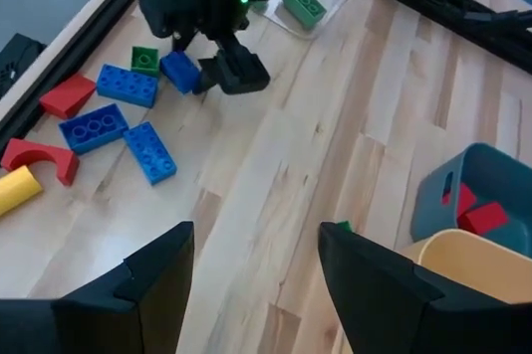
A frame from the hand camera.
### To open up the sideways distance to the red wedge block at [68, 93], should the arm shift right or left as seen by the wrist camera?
right

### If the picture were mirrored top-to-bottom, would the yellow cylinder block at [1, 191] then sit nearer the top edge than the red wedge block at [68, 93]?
yes

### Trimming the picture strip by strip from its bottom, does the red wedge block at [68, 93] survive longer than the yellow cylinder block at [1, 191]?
yes

